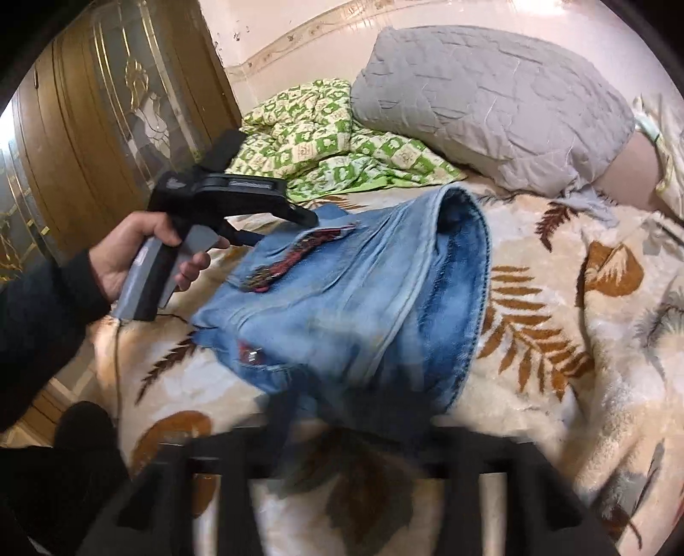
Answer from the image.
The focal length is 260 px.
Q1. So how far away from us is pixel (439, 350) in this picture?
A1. 151 millimeters

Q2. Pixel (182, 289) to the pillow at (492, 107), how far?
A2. 475 millimeters

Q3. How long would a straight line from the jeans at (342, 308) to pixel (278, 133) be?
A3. 613 millimeters

